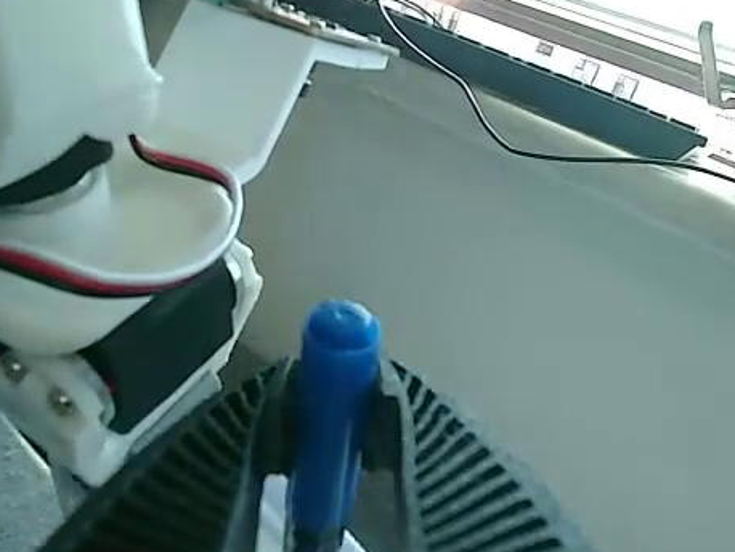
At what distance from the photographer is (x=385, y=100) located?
0.487 m

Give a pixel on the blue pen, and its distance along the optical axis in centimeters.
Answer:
(326, 406), 12.0 centimeters

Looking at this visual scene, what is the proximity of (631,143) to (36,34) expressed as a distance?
1.180ft

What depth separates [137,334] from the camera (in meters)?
0.130

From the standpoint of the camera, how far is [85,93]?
0.332 ft

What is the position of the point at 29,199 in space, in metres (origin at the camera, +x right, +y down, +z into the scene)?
(-0.054, -0.012, 0.116)

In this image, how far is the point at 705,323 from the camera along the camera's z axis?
399 millimetres

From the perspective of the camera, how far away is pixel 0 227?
0.390 feet

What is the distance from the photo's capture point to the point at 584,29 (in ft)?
2.850

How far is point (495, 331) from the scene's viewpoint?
48.1 centimetres

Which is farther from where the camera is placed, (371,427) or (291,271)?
(291,271)

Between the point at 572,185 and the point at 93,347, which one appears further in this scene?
the point at 572,185

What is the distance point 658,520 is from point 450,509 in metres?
0.395

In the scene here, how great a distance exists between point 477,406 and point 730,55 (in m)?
0.545

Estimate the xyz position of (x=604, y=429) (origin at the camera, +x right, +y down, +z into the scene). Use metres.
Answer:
(0.144, 0.093, 0.446)

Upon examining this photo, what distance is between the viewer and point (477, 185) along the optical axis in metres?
0.468

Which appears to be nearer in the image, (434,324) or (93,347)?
(93,347)

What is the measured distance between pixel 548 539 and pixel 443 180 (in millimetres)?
410
